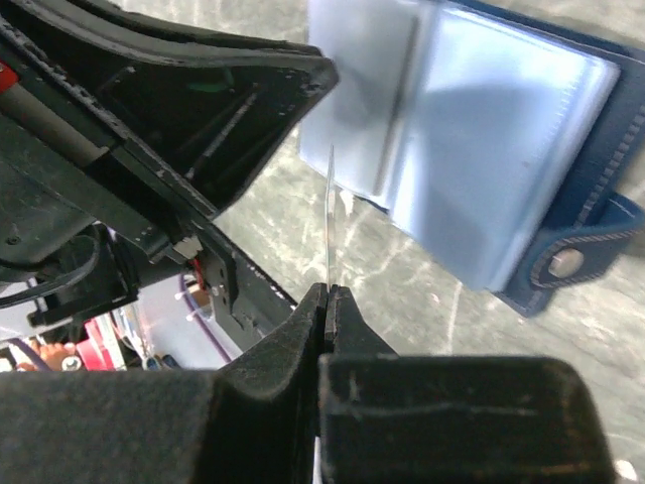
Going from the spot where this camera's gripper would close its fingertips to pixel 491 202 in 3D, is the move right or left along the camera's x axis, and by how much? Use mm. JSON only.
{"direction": "right", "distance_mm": 60}

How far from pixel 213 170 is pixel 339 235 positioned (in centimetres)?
10.9

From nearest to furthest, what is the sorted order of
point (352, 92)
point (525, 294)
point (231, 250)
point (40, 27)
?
1. point (40, 27)
2. point (525, 294)
3. point (352, 92)
4. point (231, 250)

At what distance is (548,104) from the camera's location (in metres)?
0.132

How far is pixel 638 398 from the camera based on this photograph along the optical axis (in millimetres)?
154

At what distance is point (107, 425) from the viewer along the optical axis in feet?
0.104

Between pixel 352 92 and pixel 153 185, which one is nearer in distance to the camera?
pixel 153 185

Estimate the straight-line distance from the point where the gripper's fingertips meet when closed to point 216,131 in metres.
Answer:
0.077

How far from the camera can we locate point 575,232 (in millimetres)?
114

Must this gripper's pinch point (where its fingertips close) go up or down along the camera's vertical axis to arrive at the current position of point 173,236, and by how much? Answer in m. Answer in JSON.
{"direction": "up", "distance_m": 0.020}

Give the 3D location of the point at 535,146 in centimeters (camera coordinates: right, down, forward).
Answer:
(7.0, -3.1, 14.0)

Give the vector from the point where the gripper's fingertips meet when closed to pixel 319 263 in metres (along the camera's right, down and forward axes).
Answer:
(-0.005, -0.003, 0.148)

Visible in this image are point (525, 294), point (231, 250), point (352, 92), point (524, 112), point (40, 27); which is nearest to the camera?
point (40, 27)

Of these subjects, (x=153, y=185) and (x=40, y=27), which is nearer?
(x=40, y=27)

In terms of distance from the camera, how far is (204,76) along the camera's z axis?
156 mm

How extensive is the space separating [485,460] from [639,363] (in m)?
0.162

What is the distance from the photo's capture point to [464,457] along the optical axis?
2.9cm

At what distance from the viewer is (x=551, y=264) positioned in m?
0.119

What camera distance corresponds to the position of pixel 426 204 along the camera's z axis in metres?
0.188

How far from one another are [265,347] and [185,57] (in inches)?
4.03

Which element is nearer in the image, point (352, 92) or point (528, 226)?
point (528, 226)

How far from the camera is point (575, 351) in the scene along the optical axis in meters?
0.168

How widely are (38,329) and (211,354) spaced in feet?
0.708

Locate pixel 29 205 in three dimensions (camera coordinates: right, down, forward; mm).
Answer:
(-90, -11, 139)

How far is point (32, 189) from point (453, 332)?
0.185m

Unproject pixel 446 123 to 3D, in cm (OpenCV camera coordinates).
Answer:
(4.9, -4.6, 16.7)

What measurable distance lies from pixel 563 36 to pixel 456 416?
0.144 meters
